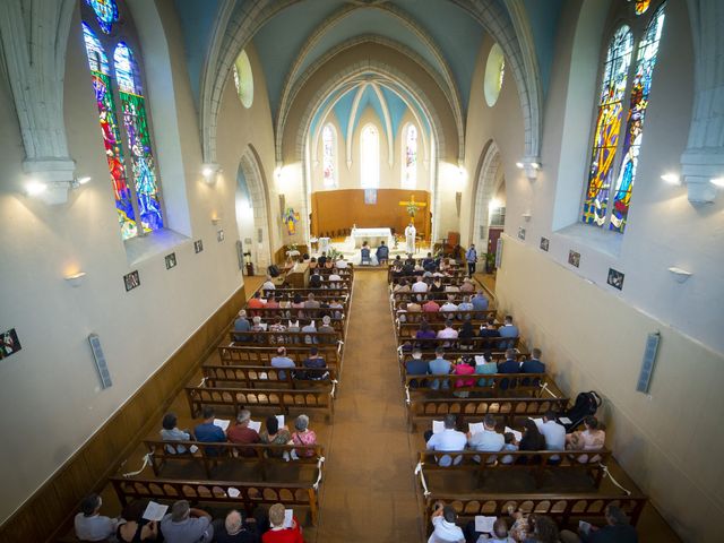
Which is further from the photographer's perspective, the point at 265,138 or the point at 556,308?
the point at 265,138

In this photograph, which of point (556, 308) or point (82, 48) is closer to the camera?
point (82, 48)

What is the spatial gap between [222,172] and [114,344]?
588 cm

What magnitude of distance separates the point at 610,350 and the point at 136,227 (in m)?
8.82

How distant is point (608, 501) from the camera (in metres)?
4.40

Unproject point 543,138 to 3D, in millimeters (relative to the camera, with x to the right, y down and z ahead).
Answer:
(4123, -3019, 8586)

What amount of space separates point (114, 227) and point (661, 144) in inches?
320

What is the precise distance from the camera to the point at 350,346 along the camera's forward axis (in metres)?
9.28

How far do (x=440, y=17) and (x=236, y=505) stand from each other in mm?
14956

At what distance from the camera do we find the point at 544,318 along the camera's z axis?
27.5 ft

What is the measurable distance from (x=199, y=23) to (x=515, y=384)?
32.4 ft

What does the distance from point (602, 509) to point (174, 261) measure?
8.10m

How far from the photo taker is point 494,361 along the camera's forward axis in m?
7.62

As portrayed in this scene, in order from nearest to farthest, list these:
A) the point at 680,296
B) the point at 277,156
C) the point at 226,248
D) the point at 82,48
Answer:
the point at 680,296, the point at 82,48, the point at 226,248, the point at 277,156

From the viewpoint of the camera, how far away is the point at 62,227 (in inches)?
199

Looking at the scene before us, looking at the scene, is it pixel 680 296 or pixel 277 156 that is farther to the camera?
pixel 277 156

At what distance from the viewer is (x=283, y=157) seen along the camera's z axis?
56.2 feet

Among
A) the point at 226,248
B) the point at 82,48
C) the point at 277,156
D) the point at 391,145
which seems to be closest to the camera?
the point at 82,48

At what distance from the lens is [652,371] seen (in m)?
5.12

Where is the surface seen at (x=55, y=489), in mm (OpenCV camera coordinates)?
(-3807, 2709, 4703)

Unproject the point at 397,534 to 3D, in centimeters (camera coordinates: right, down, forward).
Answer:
(43, 321, 461)

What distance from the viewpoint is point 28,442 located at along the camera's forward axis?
173 inches

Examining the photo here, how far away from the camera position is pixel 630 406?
18.0 feet
